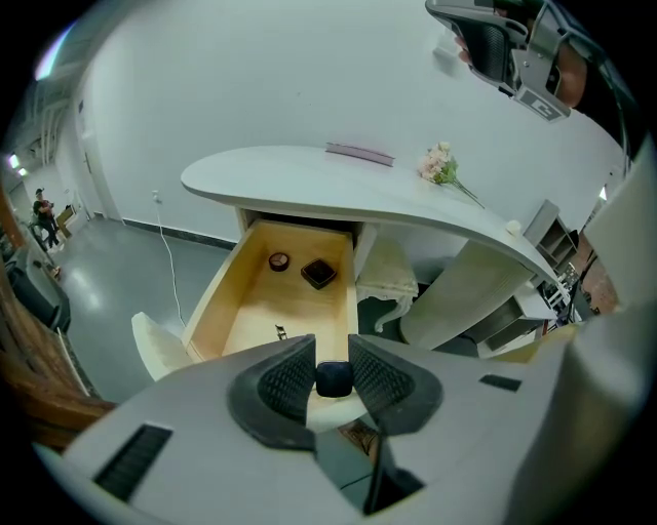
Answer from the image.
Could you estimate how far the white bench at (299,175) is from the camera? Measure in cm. 20.1 cm.
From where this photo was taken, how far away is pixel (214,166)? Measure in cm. 21.4 cm.
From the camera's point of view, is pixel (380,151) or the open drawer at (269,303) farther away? Pixel (380,151).
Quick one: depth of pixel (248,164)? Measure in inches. 9.0 in.
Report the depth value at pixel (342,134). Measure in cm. 53.2 cm.
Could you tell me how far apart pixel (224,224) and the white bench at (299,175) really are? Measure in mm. 1004 mm.
